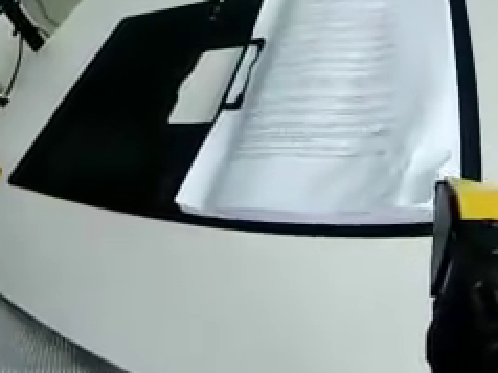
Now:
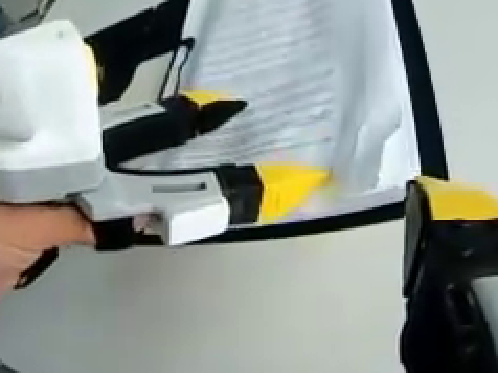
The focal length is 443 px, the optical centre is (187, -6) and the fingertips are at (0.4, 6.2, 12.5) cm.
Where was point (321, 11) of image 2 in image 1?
[389, 37]
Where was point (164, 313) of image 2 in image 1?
[191, 281]
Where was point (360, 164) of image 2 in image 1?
[410, 183]
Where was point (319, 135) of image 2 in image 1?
[375, 149]
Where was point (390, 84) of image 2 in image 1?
[444, 119]
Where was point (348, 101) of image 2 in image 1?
[405, 125]
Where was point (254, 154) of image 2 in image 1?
[311, 154]
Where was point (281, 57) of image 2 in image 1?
[348, 71]
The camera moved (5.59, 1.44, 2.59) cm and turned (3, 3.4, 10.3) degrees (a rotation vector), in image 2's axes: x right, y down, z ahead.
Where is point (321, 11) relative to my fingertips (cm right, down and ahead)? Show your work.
Same point in image 1: (389, 37)
Lens distortion: too large to triangulate
Depth by eye ≈ 34.9 cm
Right of the camera ≈ 10.9 cm
Down from the camera ≈ 1.4 cm
From the fingertips = (right, down, depth) − fingertips = (10.9, 1.4, 34.9) − (0.4, 6.2, 12.5) = (10.5, -4.8, 22.4) cm
Between the fingers? no
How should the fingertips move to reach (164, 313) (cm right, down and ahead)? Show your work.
Same point in image 1: (191, 281)
Lens distortion: too large to triangulate
Depth by eye ≈ 21.9 cm
Right of the camera ≈ -1.4 cm
Down from the camera ≈ 19.5 cm
From the fingertips = (right, down, depth) − fingertips = (-1.4, 19.5, 21.9) − (0.4, 6.2, 12.5) = (-1.8, 13.3, 9.4) cm
Between the fingers? no
